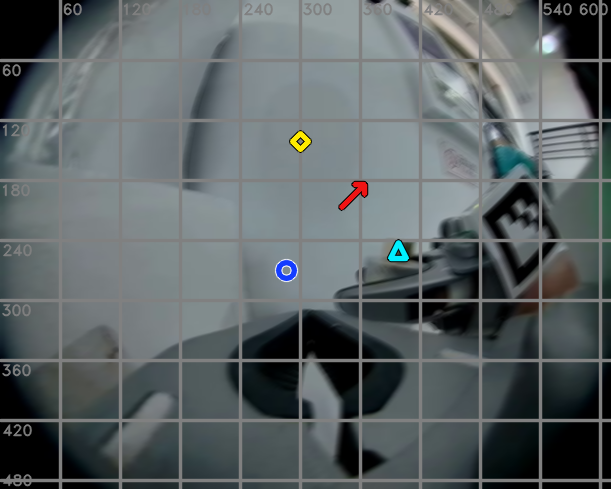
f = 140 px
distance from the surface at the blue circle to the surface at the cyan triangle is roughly 195 mm
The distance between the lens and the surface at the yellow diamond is 237 mm.
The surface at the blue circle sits 267 mm from the camera.
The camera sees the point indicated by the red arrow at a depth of 270 mm.
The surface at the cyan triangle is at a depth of 125 mm.
